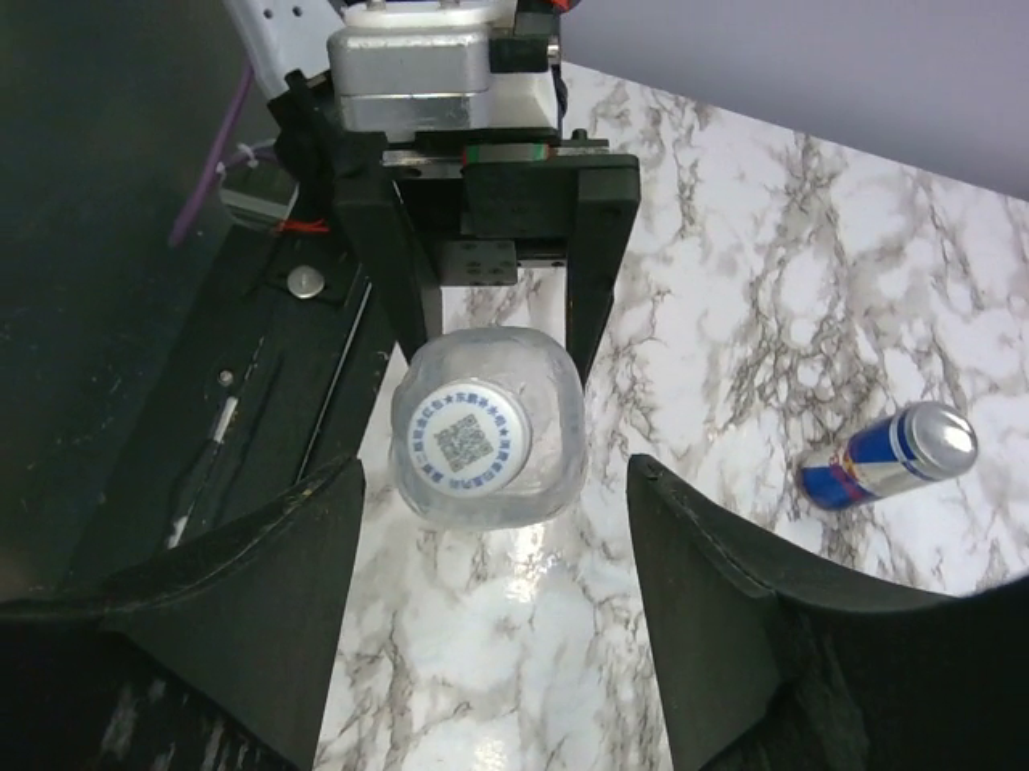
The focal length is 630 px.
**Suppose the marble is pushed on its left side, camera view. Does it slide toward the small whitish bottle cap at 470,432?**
no

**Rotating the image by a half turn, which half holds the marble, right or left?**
left

